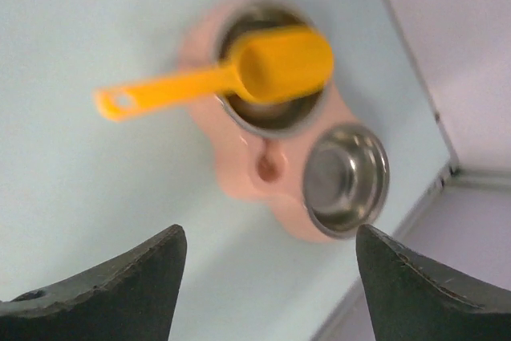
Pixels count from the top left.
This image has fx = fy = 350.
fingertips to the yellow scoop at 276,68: 22.4cm.
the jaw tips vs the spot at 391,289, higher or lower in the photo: Higher.
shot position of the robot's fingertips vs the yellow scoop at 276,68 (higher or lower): Lower.
